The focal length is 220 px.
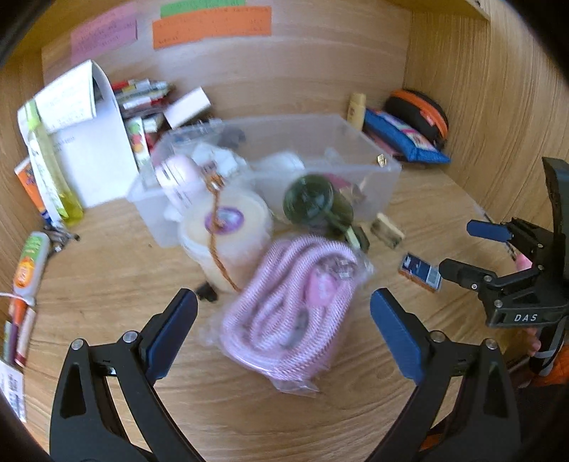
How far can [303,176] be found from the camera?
0.162 m

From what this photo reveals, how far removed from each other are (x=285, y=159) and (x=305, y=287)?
0.407 ft

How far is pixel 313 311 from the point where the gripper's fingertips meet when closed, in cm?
2.7

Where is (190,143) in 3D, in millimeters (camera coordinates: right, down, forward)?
(-138, -128, 283)

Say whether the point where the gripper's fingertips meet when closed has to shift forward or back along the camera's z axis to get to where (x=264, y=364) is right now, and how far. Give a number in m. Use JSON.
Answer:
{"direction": "back", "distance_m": 0.027}

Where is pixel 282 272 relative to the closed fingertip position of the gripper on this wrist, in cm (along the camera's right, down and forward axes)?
(-0.1, -0.4, 2.6)

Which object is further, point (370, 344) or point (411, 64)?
point (411, 64)

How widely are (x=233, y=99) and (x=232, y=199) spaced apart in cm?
28.5

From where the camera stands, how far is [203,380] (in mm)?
124

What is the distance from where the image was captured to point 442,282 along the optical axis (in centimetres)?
18.3

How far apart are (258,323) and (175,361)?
0.078m

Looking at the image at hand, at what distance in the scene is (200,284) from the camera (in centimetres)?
18.2

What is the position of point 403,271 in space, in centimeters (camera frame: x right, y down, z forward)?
(11.7, 4.0, 19.0)

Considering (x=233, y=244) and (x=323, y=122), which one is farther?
(x=323, y=122)

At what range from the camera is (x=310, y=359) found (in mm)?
106

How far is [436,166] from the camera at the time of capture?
37.4 cm

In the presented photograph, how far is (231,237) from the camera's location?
0.141 meters

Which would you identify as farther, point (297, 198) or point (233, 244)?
point (297, 198)

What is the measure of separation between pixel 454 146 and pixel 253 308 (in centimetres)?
45.4

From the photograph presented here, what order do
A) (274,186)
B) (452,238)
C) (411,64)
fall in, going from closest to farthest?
(274,186)
(452,238)
(411,64)

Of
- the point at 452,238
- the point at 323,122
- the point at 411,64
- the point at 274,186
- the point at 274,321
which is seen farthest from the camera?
the point at 411,64

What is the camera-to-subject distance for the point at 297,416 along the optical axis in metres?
0.108

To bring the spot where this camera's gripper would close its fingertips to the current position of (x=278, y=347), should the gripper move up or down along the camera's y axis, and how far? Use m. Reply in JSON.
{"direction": "down", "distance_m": 0.035}

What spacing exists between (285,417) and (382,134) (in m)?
0.439

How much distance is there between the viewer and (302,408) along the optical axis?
0.113 meters

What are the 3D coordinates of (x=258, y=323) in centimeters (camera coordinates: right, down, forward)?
(-1.7, 6.1, 13.2)

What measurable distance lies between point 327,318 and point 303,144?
272 mm
